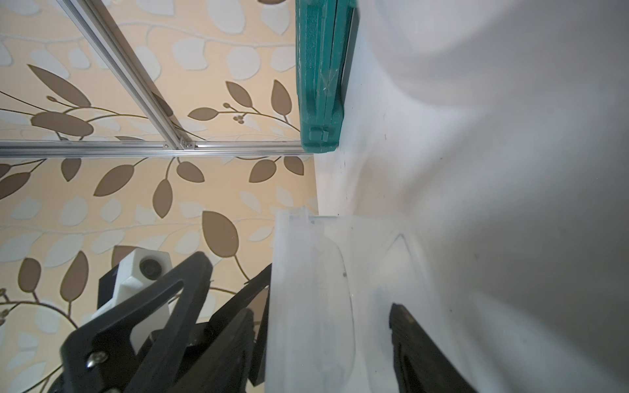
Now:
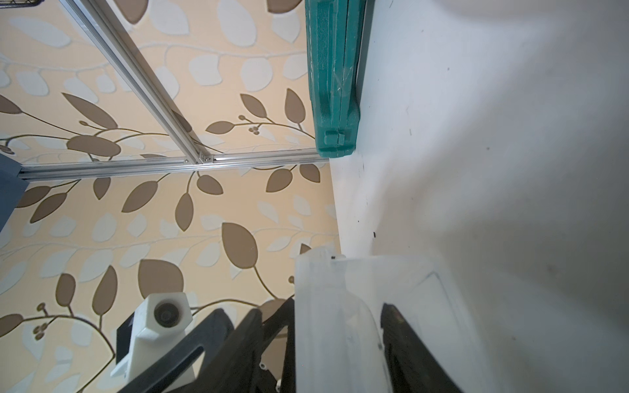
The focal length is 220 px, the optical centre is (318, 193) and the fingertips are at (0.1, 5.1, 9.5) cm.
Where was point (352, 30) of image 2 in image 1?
[339, 35]
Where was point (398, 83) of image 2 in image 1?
[377, 92]
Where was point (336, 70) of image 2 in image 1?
[322, 71]
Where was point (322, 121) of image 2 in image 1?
[308, 117]
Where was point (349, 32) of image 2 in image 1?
[336, 37]
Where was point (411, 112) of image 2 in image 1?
[386, 119]
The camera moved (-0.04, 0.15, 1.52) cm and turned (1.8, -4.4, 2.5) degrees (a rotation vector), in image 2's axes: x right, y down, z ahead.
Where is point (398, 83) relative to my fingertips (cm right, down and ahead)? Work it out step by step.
Same point in image 1: (377, 92)
Lens distortion: small
Without the rotation = (377, 92) rotated by (-1.8, 4.4, -2.5) degrees = (390, 95)
Disparity in y = 95 - 83 = 12 px
Pixels from centre = 95 - 193 = -98 px
Depth = (focal length * move down - pixels from centre * move ahead) / disparity = (220 * 0.15 - (-98) * 1.52) / 12 = (33 - (-148.96)) / 12 = 181.96 / 12 = 15.2 cm
Right of the camera ~ 5.5 cm
Down from the camera ~ -7.1 cm
From the fingertips = (right, down, depth) - fingertips = (5.5, -7.1, 15.2) - (0.1, 5.1, 9.5) = (5.4, -12.2, 5.7) cm
Would closing now pinch that exact spot? no
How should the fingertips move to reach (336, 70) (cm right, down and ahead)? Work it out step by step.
Same point in image 1: (322, 71)
Lens distortion: small
Without the rotation = (322, 71) rotated by (-1.8, 4.4, -2.5) degrees = (334, 79)
Disparity in y = 79 - 70 = 9 px, too small to triangulate
Depth by eye ~ 21.7 cm
Right of the camera ~ 1.7 cm
Down from the camera ~ -11.2 cm
From the fingertips = (right, down, depth) - fingertips = (1.7, -11.2, 21.7) - (0.1, 5.1, 9.5) = (1.6, -16.3, 12.2) cm
Would closing now pinch that exact spot? no
